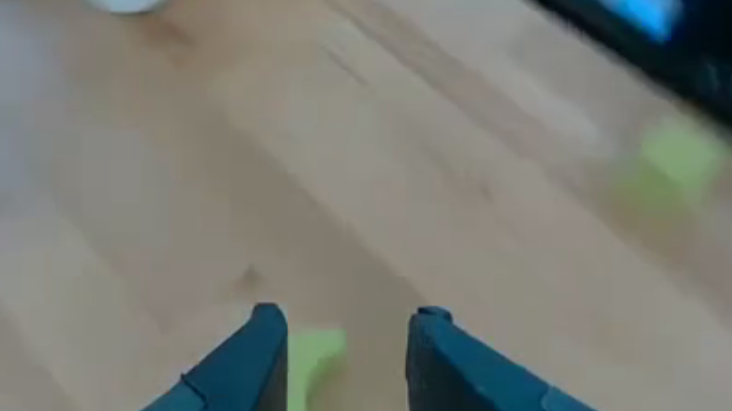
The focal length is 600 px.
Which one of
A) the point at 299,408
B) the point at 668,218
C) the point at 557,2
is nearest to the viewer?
the point at 299,408

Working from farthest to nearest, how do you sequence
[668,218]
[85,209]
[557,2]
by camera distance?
[557,2] > [668,218] > [85,209]

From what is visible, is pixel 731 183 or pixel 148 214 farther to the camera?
pixel 731 183

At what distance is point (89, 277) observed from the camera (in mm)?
261

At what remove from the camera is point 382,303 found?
27.0cm

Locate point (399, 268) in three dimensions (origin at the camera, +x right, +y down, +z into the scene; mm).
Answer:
(14, 29, 279)

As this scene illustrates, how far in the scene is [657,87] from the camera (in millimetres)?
347

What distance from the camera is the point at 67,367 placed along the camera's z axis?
24.0 cm

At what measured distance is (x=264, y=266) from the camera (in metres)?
0.273

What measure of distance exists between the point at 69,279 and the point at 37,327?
0.083 feet

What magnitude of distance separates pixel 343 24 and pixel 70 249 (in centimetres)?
19.5

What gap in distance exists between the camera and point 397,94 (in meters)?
0.327

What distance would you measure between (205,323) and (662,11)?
0.307 metres

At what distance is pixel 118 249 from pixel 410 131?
0.158 metres

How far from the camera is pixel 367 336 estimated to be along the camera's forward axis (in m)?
0.262

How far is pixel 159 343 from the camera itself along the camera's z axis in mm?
250

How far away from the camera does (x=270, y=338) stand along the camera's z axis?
0.087 m

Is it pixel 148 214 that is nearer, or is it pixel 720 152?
pixel 148 214

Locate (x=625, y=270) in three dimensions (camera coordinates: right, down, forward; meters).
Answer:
(0.119, 0.030, 0.291)

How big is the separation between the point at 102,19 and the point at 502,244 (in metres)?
0.257

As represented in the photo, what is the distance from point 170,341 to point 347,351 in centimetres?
7.7

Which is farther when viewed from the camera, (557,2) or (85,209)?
(557,2)

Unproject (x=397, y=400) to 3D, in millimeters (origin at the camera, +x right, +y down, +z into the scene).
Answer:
(13, 82, 249)
